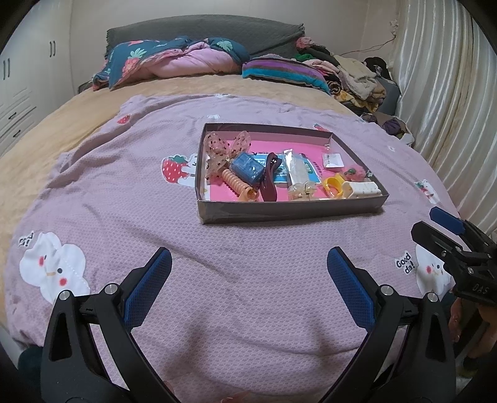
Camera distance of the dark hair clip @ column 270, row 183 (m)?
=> around 0.264 m
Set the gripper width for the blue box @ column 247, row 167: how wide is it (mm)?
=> around 50 mm
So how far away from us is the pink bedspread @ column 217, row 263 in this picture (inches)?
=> around 7.6 in
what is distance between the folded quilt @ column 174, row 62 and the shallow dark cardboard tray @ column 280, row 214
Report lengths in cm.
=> around 122.4 cm
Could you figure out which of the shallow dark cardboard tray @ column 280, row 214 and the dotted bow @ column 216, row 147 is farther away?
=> the dotted bow
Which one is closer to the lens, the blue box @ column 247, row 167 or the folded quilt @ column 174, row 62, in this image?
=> the blue box
